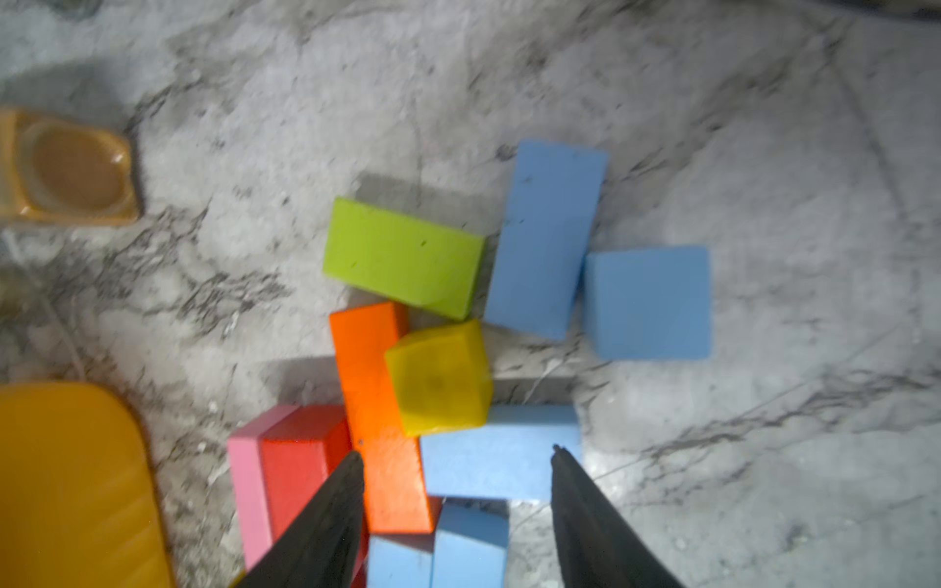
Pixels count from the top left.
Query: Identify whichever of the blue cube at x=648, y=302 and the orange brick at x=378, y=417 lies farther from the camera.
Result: The orange brick is farther.
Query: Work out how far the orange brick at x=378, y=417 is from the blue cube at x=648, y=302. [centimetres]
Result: roughly 10.5 cm
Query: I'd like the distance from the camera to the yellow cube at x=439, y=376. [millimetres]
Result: I'd estimate 110 mm.
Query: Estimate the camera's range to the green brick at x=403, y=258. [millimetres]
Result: 125 mm, roughly.
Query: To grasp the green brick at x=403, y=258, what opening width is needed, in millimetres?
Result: It's about 30 mm across.
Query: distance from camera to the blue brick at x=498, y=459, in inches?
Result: Depth: 4.8 in.
